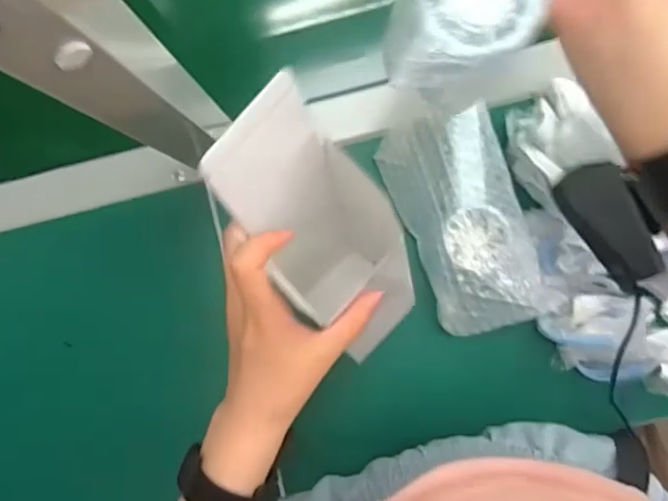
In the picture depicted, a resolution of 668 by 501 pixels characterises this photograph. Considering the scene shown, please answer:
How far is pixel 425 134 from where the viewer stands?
474mm

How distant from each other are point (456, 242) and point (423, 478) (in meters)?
0.18

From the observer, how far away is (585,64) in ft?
1.05

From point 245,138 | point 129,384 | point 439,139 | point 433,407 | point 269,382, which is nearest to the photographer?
point 245,138

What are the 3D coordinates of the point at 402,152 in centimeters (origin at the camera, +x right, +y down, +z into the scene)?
(5.6, -8.2, 49.6)

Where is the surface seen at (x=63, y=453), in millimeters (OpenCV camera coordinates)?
(-266, 199, 559)

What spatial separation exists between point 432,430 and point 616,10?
350 mm

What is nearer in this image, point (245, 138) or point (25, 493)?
point (245, 138)

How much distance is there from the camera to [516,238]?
18.28 inches

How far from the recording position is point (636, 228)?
0.32m

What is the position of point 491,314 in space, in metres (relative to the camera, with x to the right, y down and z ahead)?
(0.121, 0.050, 0.463)

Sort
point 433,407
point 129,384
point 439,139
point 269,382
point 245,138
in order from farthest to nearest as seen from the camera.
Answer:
point 129,384 → point 433,407 → point 439,139 → point 269,382 → point 245,138

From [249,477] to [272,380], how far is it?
0.06 meters

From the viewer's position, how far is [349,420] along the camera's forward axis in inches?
20.68

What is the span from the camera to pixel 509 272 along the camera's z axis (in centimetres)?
45.7

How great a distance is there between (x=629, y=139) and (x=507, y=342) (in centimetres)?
24.0

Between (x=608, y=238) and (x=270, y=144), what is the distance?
191 mm

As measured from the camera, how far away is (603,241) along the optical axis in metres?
0.33

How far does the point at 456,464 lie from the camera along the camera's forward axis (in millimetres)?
363

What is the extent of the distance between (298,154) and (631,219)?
0.602 ft

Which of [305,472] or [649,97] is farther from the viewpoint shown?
[305,472]

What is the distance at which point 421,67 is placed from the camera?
27.5 cm

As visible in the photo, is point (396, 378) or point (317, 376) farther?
point (396, 378)
